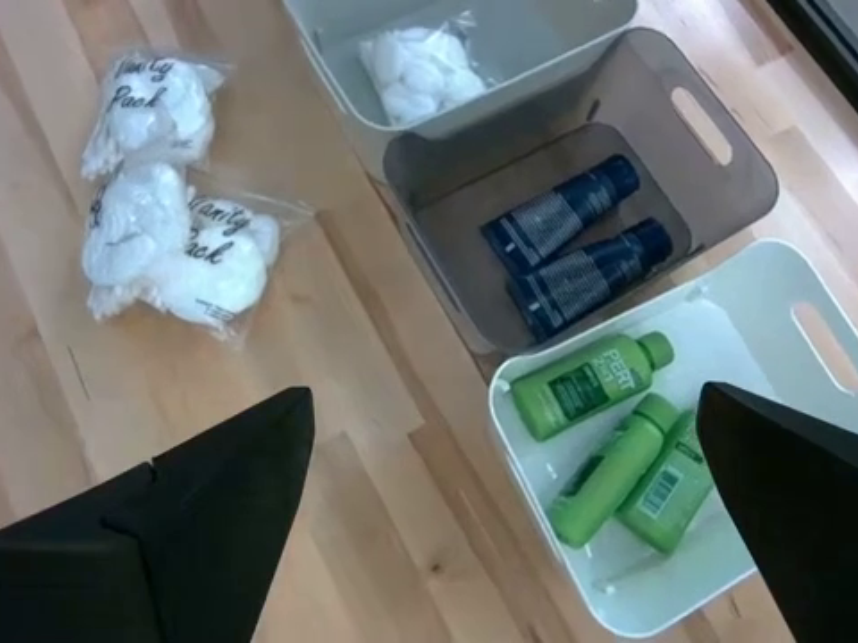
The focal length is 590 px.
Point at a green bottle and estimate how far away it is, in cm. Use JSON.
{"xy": [603, 374], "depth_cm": 33.7}
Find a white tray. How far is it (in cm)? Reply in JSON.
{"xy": [726, 315], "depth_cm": 38.3}
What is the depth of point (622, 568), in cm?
33.0
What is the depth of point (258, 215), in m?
0.37
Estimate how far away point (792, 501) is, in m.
0.09
